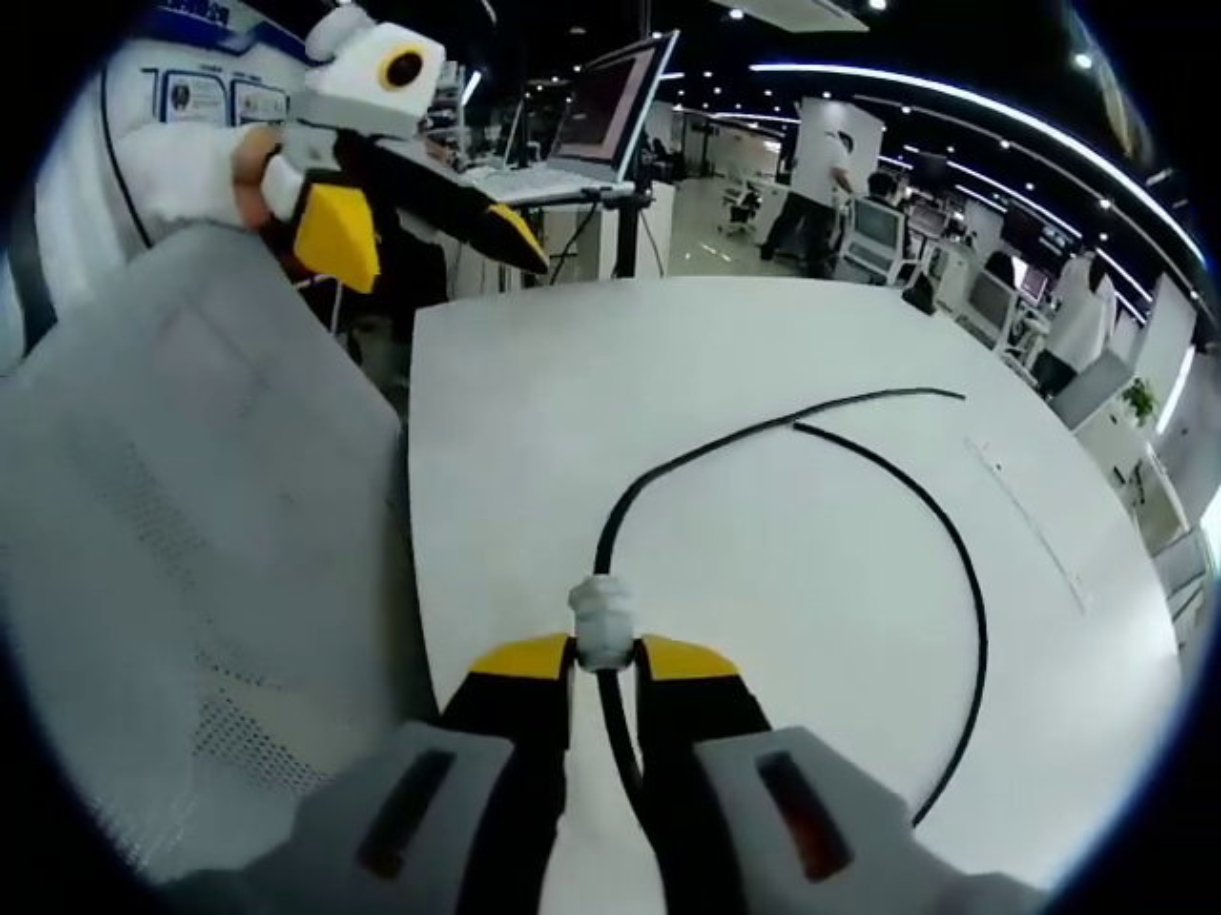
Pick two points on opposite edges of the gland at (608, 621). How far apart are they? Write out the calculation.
Physical span ≈ 1.9 cm
Endpoints: (574, 627), (633, 618)
Span in pixels = √((633 - 574)² + (627 - 618)²) = 60 px
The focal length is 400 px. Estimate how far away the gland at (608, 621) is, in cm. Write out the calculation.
Depth = focal length × physical span / span in pixels = 400 × 1.9 / 60 = 12.7 cm
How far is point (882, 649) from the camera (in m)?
0.189
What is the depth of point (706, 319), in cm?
47.7
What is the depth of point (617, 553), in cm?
23.9
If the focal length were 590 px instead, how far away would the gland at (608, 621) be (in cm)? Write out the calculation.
Depth = focal length × physical span / span in pixels = 590 × 1.9 / 60 = 18.7 cm
